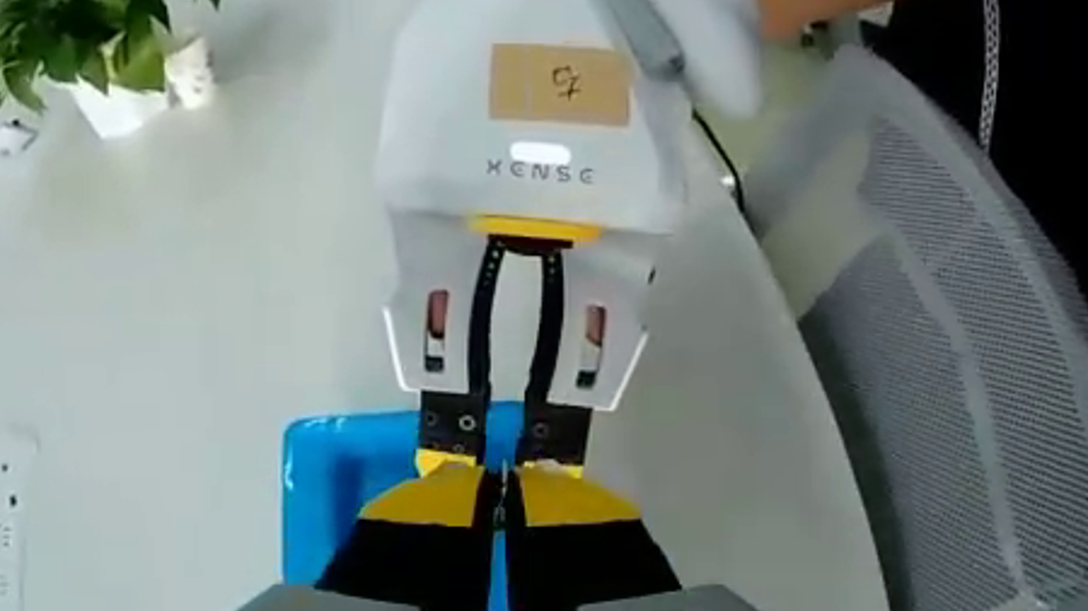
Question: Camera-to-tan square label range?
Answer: The depth is 0.089 m.

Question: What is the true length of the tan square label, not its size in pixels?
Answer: Around 0.025 m long.

